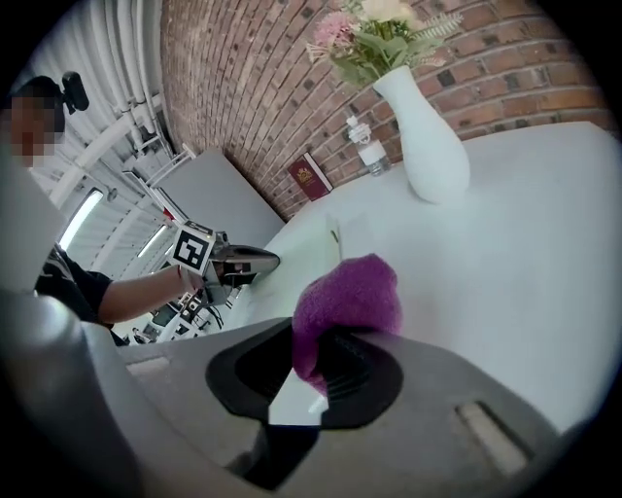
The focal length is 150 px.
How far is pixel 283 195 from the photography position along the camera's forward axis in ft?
3.34

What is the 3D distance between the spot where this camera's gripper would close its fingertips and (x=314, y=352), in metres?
0.03

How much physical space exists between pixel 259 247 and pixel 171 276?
0.86 metres

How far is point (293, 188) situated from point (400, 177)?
2.214 feet

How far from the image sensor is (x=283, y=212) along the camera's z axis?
122.0 centimetres

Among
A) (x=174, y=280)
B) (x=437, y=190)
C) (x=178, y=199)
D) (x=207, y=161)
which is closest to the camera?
(x=437, y=190)

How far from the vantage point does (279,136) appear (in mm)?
637

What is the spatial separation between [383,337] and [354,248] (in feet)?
0.68

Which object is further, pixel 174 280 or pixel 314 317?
pixel 174 280

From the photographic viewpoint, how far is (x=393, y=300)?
0.281 ft

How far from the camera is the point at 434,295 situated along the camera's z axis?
11.6cm

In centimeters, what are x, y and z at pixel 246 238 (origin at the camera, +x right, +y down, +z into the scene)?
(-43.0, -3.7, 101.3)

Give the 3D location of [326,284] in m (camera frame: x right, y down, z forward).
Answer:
(0.013, 0.027, 0.094)

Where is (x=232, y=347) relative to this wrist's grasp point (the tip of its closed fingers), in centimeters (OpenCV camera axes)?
(-2.6, -0.6, -5.2)

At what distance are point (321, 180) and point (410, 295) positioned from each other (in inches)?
24.90

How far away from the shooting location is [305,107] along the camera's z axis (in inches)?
17.82

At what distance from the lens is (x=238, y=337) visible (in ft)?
0.21

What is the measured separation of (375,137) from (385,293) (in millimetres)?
508

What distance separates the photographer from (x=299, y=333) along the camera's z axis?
0.08m

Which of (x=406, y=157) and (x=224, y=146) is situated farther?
(x=224, y=146)

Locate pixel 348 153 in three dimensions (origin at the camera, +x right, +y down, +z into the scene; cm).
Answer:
(16.9, -36.4, 52.2)

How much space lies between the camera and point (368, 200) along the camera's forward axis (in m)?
0.36

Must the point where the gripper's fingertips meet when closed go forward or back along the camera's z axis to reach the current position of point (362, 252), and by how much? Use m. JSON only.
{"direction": "forward", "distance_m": 0.135}

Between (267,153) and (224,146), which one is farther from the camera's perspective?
(224,146)

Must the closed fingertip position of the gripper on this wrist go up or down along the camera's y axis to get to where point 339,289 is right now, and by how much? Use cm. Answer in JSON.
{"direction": "up", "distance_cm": 2.5}

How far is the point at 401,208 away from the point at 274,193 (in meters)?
0.98

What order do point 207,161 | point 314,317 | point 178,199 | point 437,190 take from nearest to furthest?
point 314,317, point 437,190, point 178,199, point 207,161
